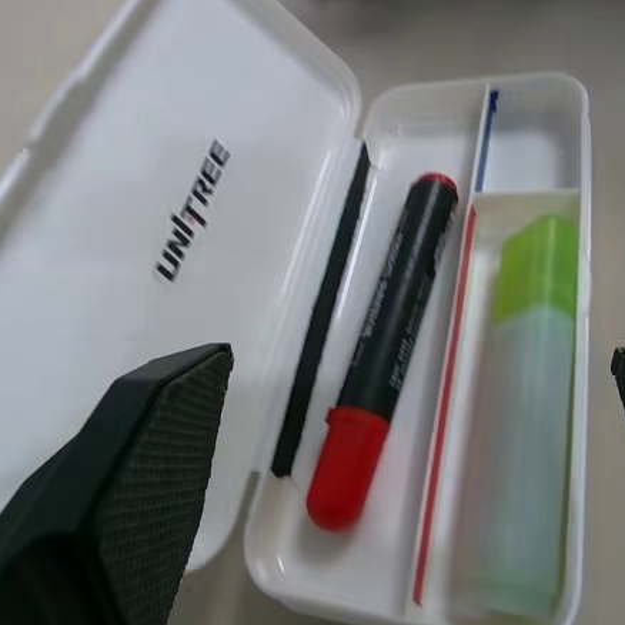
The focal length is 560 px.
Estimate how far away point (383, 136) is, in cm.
20.8
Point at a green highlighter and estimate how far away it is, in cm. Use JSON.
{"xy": [510, 574], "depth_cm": 11.9}
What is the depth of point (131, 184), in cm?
13.7
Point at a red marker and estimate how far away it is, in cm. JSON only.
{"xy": [361, 417], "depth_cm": 14.5}
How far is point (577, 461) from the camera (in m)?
0.13
